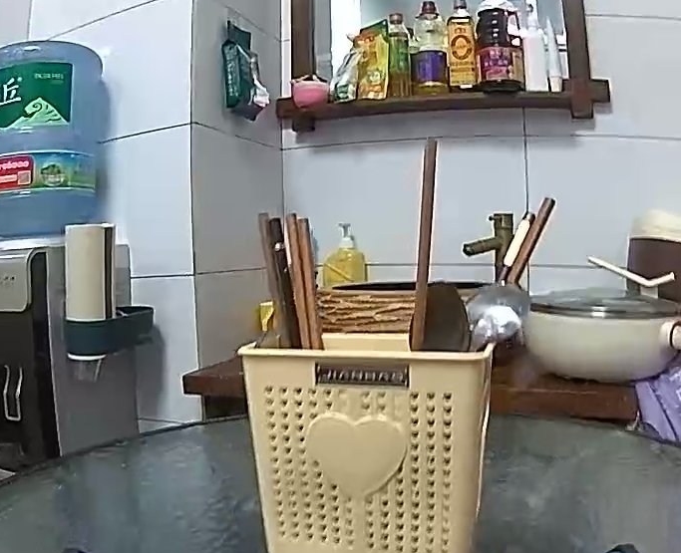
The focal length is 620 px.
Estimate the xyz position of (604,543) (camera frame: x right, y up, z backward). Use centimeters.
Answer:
(19.8, -19.3, -39.5)

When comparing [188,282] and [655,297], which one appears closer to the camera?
[655,297]

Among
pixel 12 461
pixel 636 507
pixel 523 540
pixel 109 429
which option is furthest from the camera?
pixel 109 429

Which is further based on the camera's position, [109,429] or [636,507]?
[109,429]

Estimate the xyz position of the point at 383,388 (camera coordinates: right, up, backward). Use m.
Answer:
(0.023, -0.059, -0.324)

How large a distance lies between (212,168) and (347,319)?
44.9 centimetres

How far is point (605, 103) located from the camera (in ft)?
4.16

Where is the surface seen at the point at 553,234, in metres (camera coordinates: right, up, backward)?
(0.476, 0.104, -1.324)

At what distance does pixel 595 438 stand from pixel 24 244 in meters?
0.99

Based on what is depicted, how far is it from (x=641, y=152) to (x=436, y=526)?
3.907ft

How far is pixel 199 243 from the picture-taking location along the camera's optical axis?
1196 mm

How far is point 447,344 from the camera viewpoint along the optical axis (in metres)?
0.36

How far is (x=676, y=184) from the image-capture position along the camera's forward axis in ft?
4.01

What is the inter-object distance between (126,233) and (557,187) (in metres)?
0.94

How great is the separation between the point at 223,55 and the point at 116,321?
0.62m

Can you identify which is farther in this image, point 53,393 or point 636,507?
point 53,393

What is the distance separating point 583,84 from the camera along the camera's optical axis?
1231 mm

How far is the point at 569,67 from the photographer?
126.6 centimetres

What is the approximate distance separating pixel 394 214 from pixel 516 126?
1.172 feet

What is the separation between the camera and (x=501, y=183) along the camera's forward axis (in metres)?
1.36

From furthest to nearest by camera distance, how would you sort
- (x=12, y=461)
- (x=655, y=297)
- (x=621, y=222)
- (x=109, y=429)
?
(x=621, y=222), (x=109, y=429), (x=12, y=461), (x=655, y=297)

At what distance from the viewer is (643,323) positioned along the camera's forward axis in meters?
0.85

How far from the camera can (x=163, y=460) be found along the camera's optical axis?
2.029 feet
